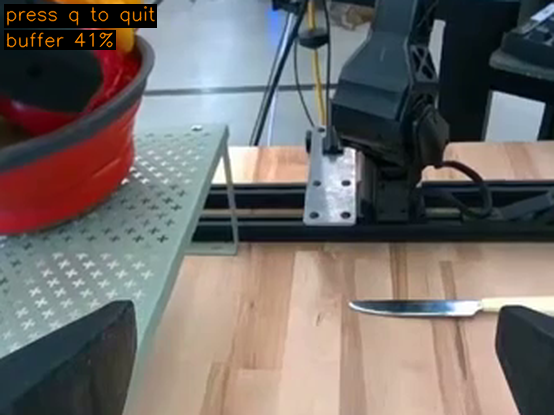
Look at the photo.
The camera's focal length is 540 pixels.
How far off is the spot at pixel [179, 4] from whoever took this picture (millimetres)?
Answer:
4083
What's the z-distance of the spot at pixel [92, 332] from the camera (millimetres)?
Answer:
88
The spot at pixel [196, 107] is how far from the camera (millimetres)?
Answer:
2751
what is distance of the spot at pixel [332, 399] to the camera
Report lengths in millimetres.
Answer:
386
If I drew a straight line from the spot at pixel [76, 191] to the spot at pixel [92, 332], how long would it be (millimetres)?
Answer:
262
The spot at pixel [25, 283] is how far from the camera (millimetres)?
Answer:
310
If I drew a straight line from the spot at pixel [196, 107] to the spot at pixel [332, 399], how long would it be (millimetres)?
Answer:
2490
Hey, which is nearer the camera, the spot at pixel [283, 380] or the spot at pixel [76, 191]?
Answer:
spot at pixel [76, 191]
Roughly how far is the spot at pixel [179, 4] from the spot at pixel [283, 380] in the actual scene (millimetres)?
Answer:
4097
